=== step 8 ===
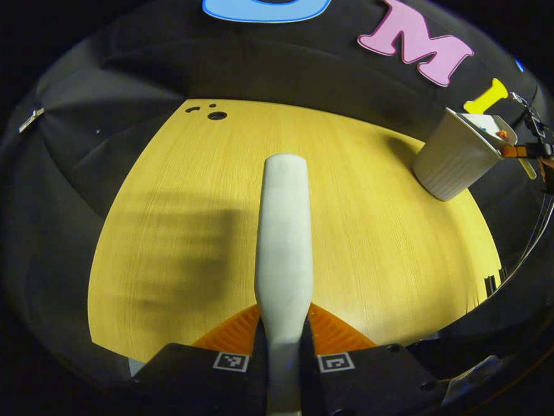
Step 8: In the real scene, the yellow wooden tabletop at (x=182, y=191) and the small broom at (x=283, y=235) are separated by 285 mm, point to point.
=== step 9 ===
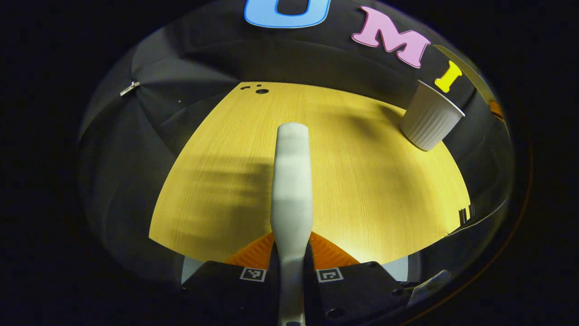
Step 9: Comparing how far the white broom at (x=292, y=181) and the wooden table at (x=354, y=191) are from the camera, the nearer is the white broom.
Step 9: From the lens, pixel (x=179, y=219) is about 200 mm away.
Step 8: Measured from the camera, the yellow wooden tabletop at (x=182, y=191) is 330 mm away.
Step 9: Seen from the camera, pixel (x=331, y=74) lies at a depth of 530 mm.
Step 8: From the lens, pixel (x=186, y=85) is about 475 mm away.
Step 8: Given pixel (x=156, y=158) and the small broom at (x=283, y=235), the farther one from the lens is pixel (x=156, y=158).
